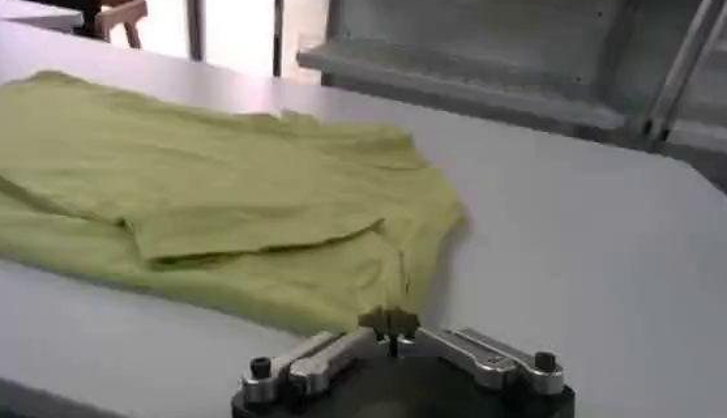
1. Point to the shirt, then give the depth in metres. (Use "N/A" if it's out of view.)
(189, 176), 0.376 m
